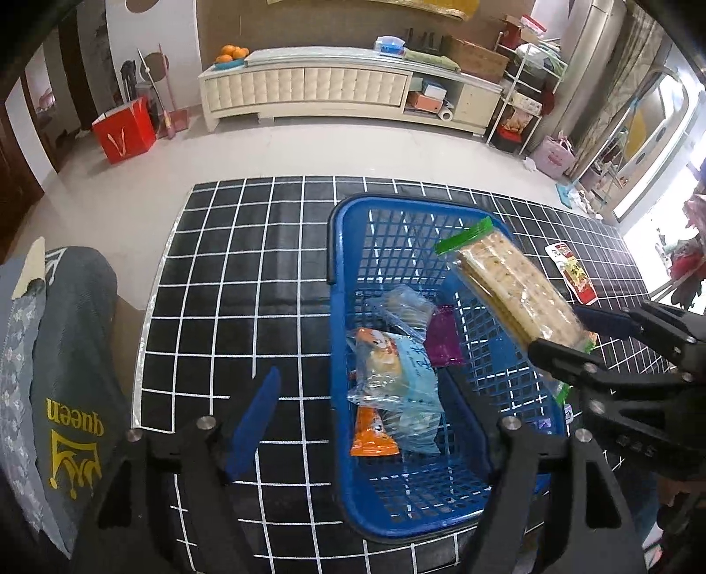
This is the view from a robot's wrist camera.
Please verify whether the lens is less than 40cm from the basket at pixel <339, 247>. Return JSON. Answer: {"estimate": true}
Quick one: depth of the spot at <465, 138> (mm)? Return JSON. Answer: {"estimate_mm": 1427}
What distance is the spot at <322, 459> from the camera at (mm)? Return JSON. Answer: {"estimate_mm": 236}
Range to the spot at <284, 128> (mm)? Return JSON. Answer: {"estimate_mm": 1245}
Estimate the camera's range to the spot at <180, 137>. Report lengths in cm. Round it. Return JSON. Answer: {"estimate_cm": 119}
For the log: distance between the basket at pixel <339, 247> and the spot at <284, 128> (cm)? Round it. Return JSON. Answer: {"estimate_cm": 142}
